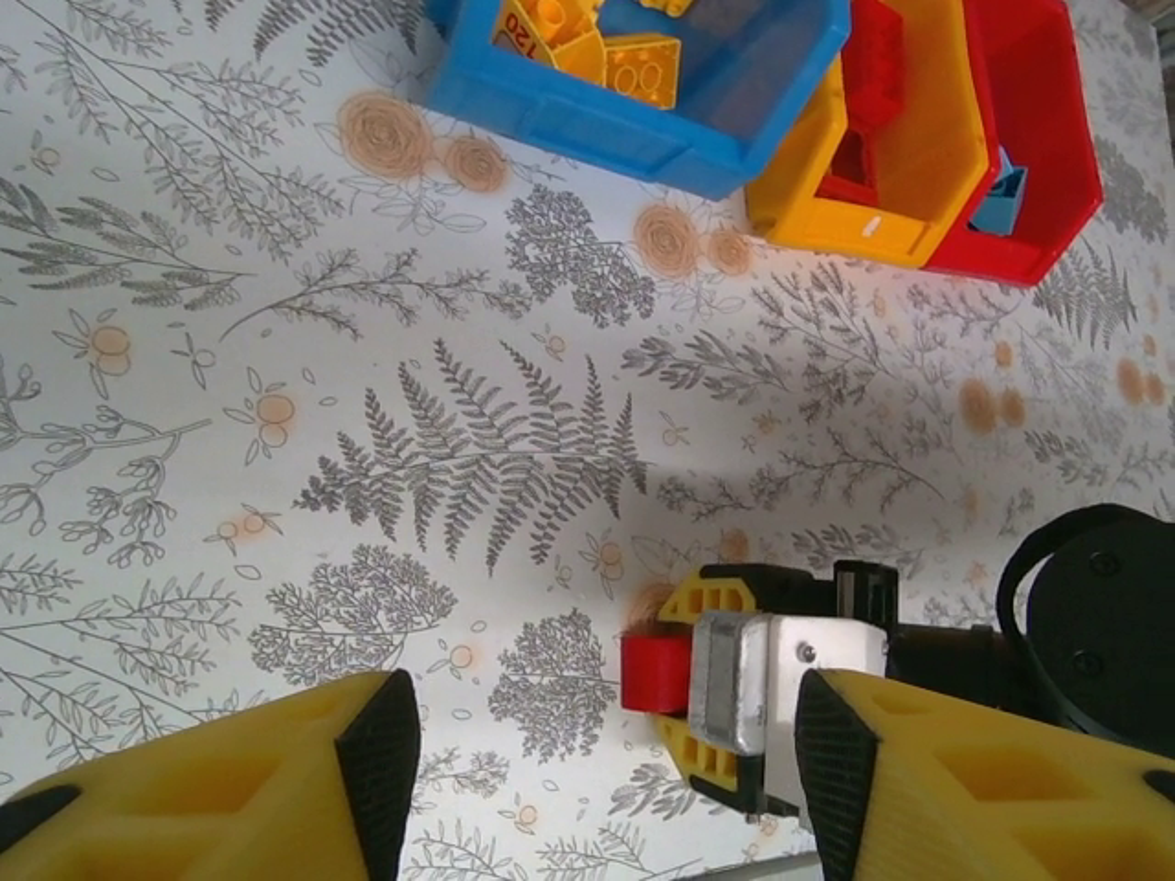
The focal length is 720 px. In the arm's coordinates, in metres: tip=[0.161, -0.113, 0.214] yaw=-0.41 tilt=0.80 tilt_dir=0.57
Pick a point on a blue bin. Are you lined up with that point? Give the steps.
Blue bin: at (757, 55)
Where the gripper would land, going straight down: (332, 623)
Gap right in the image ≈ 0.161 m
Gap up in the image ≈ 0.253 m
Image right, in the arm's axes = (cos(yaw), sin(yaw)) = (cos(-0.41), sin(-0.41)) = (0.917, -0.399)
Image up, in the arm's axes = (-sin(yaw), cos(yaw)) = (0.399, 0.917)
Move = gap right × image right + gap up × image up = 0.161 × (0.917, -0.399) + 0.253 × (0.399, 0.917) = (0.249, 0.168) m
Goal = tip + move = (0.161, -0.113) + (0.249, 0.168) = (0.410, 0.055) m
Distance to move = √(0.249² + 0.168²) = 0.300 m
Lined up (within 0.02 m)? 0.300 ≥ 0.02, so no
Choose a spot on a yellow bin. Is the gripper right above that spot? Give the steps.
Yellow bin: at (931, 151)
Where the gripper would land, going straight down: (332, 623)
Gap right in the image ≈ 0.309 m
Gap up in the image ≈ 0.258 m
Image right, in the arm's axes = (cos(yaw), sin(yaw)) = (cos(-0.41), sin(-0.41)) = (0.917, -0.399)
Image up, in the arm's axes = (-sin(yaw), cos(yaw)) = (0.399, 0.917)
Move = gap right × image right + gap up × image up = 0.309 × (0.917, -0.399) + 0.258 × (0.399, 0.917) = (0.386, 0.113) m
Goal = tip + move = (0.161, -0.113) + (0.386, 0.113) = (0.547, 0.000) m
Distance to move = √(0.386² + 0.113²) = 0.402 m
Lined up (within 0.02 m)? 0.402 ≥ 0.02, so no
